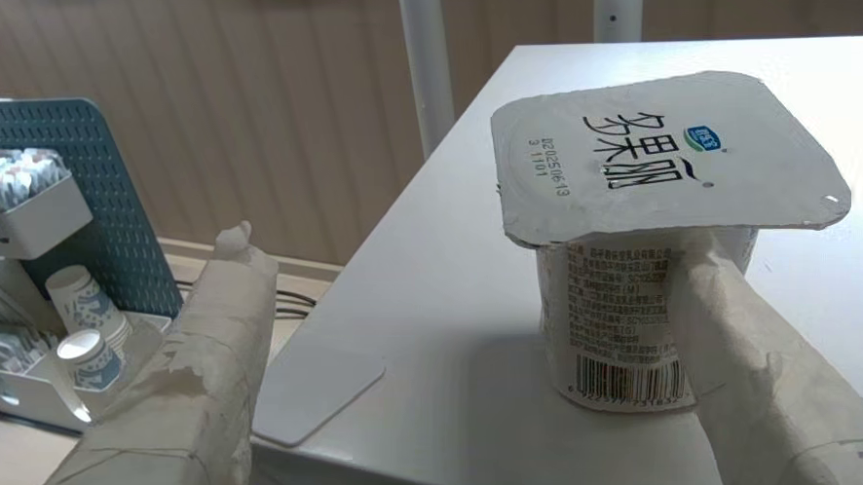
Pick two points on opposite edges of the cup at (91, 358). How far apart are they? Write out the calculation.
Real size: about 5.5 cm
Opposite edges: (71, 374), (108, 345)
Size in pixels = sqrt((108 - 71)^2 + (374 - 345)^2) = 47 px
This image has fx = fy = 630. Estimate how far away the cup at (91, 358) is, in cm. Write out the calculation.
Depth = focal length * real size / size in pixels = 630 * 5.5 / 47 = 73.7 cm
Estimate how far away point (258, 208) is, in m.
1.027
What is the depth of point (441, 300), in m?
0.208
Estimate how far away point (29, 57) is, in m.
1.040
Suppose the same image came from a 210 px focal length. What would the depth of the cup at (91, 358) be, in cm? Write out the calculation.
Depth = focal length * real size / size in pixels = 210 * 5.5 / 47 = 24.6 cm
